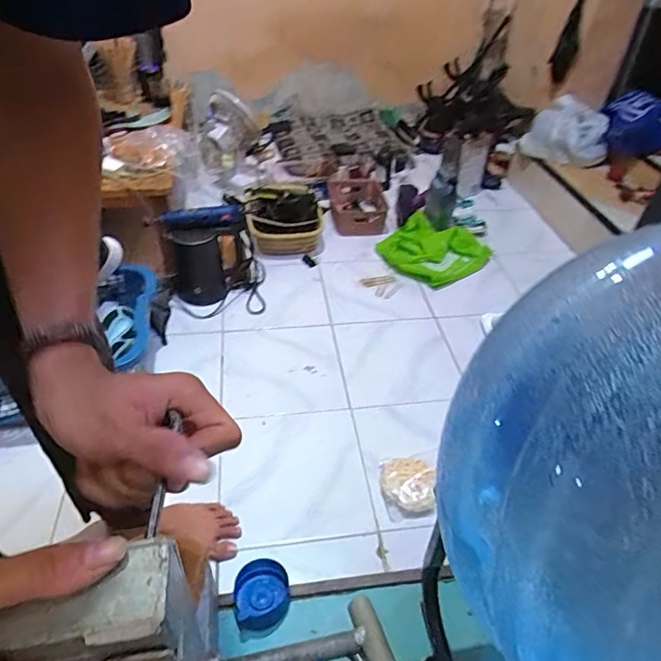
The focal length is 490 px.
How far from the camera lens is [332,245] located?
162.3 cm

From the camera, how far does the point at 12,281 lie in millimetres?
331

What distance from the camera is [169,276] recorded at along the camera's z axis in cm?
138.3

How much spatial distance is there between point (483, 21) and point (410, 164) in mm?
692

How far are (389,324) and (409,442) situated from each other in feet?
1.39

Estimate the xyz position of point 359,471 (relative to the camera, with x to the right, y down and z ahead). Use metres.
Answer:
(0.060, 0.296, 1.031)

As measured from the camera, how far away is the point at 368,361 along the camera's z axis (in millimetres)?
1281

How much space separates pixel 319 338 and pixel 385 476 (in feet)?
1.46

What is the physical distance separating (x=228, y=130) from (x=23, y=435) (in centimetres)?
118.4

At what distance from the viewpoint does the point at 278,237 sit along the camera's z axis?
157.8cm

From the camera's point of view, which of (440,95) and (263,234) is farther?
(440,95)

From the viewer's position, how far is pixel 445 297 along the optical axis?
4.853ft

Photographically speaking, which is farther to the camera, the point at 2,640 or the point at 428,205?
the point at 428,205

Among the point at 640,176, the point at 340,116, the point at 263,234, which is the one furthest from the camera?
the point at 340,116

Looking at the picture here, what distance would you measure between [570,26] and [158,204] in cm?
157.8

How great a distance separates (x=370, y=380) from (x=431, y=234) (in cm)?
65.1

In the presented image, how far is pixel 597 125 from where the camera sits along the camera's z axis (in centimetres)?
180.9

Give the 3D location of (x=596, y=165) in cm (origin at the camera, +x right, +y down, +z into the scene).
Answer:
(96.4, -59.8, 178.7)

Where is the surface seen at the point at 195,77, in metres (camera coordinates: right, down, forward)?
(-0.582, -1.088, 2.121)

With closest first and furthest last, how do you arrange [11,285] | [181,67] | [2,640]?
[2,640] < [11,285] < [181,67]

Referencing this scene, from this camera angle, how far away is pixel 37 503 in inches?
40.41

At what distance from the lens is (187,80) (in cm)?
206.5

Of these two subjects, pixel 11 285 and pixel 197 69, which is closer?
pixel 11 285
